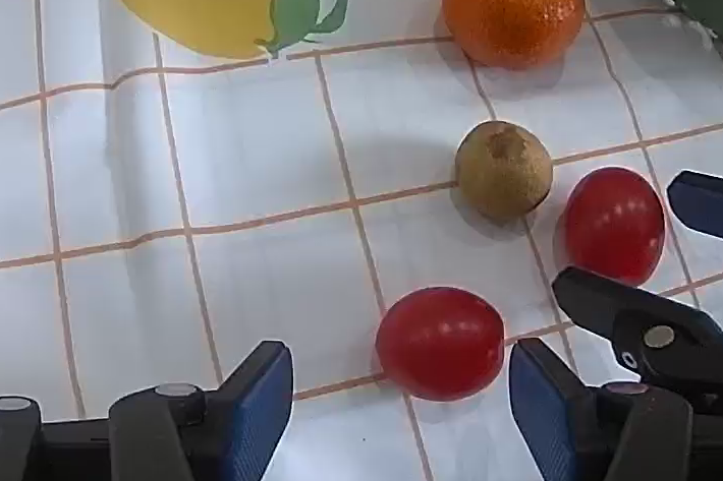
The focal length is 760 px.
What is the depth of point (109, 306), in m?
0.189
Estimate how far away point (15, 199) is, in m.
0.194
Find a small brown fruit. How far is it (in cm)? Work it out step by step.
Pixel: (506, 170)
Opposite edges: (466, 135), (537, 206)
Span in pixels = √((537 − 466)² + (206 − 135)²) = 100 px
Real span ≈ 2.8 cm
Distance = focal length × real span ÷ span in pixels = 760 × 2.8 ÷ 100 = 21.3 cm
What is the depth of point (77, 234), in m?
0.194
